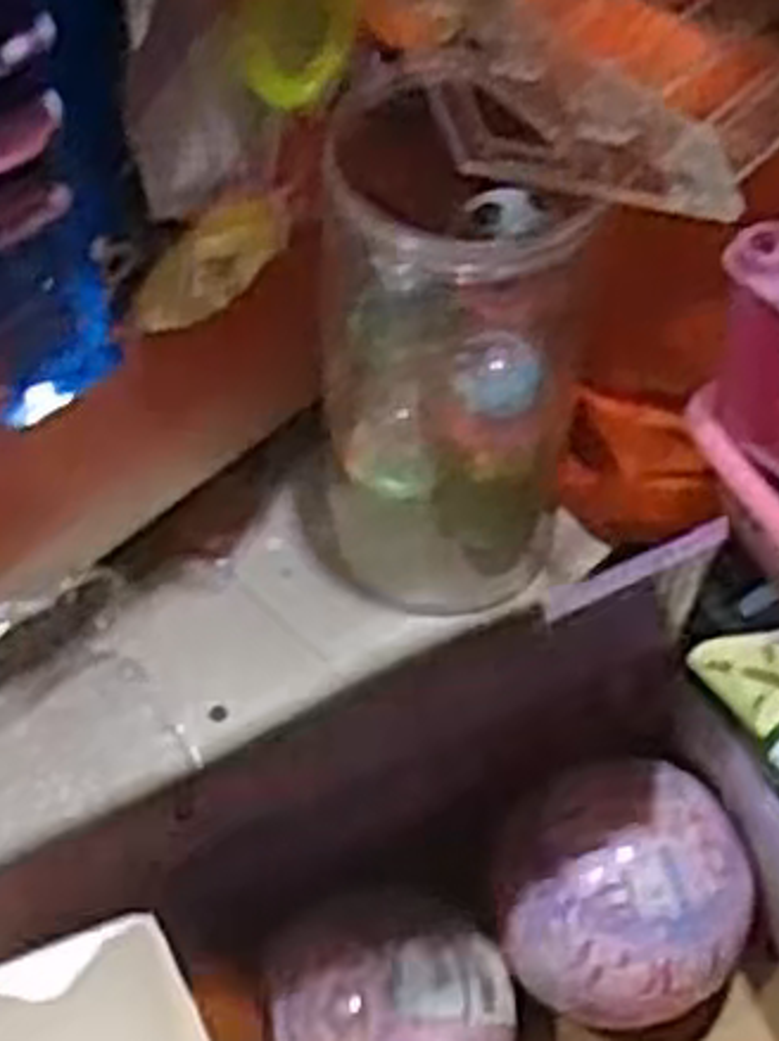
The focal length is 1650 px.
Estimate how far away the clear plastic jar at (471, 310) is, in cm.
81.4
